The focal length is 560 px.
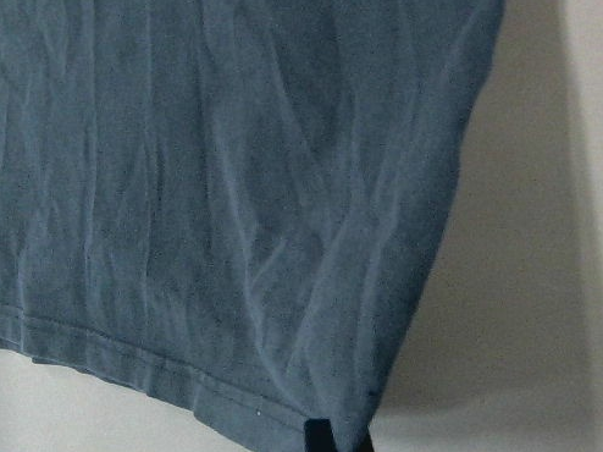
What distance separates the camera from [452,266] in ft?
0.65

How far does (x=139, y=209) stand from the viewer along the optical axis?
0.864ft

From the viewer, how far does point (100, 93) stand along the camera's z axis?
0.27m

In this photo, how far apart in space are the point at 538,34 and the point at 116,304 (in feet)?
0.72

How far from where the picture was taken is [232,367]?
250 mm

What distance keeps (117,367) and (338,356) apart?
6.37 inches

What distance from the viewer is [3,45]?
0.30m

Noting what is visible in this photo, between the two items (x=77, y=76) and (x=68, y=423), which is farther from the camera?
(x=68, y=423)

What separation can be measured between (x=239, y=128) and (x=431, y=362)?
0.12m

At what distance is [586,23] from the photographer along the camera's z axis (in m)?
0.17

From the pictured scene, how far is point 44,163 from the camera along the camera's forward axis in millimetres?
297

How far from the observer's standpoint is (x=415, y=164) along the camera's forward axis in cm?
18.5

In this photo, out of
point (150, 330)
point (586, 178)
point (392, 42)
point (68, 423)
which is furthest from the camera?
point (68, 423)

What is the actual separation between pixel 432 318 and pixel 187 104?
13.5cm

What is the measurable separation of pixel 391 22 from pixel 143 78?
11.7cm

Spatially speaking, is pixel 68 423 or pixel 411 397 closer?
pixel 411 397

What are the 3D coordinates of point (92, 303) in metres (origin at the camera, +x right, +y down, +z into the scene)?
(-0.109, 0.040, 0.290)

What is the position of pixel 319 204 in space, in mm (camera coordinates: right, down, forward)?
(7, -8, 212)

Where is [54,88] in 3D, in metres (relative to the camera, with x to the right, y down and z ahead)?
(-0.125, -0.069, 0.285)

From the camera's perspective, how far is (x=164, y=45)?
24.5cm

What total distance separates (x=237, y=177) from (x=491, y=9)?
0.361 ft

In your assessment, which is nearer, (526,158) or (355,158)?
(526,158)

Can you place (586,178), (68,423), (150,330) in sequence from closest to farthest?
(586,178) → (150,330) → (68,423)
